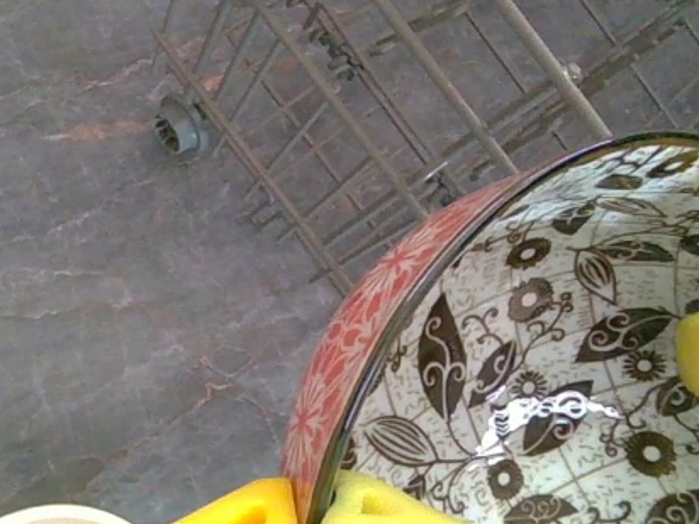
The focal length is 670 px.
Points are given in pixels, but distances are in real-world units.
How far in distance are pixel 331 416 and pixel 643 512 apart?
10.3 cm

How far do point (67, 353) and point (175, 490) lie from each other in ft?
0.30

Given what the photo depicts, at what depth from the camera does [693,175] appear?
11.0cm

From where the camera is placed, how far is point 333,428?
0.08m

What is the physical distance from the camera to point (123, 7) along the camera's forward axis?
40.6 cm

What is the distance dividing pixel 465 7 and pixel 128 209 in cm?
30.4

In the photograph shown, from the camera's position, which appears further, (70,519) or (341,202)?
(341,202)

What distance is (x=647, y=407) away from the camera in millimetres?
152

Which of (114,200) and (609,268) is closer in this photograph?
(609,268)

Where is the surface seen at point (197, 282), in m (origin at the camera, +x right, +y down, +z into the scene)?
(-0.088, 0.012, 0.380)

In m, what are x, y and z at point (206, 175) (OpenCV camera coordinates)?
(-0.087, -0.052, 0.399)

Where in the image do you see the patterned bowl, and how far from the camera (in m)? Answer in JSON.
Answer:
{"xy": [574, 418], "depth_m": 0.154}

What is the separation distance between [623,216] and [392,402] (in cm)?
5.7

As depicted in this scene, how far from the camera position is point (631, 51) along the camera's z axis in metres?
0.58

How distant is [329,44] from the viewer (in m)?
0.46

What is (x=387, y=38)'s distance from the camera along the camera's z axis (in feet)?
1.52

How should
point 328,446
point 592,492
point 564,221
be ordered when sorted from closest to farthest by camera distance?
point 328,446 → point 564,221 → point 592,492

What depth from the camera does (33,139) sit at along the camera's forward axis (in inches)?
14.25
